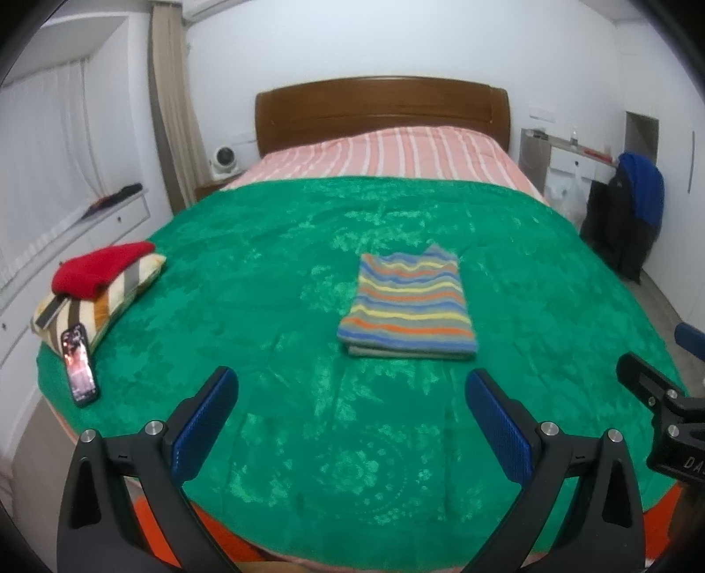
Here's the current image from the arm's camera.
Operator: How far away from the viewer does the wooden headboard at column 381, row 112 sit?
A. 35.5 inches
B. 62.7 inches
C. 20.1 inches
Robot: B
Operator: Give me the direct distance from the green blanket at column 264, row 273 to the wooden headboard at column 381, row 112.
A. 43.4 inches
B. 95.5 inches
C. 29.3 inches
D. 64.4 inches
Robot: D
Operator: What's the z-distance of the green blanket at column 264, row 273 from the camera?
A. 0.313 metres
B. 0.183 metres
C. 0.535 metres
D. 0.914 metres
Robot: C
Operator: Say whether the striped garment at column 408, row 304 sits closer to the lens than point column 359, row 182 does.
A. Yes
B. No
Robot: A
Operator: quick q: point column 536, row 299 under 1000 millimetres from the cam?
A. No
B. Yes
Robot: B
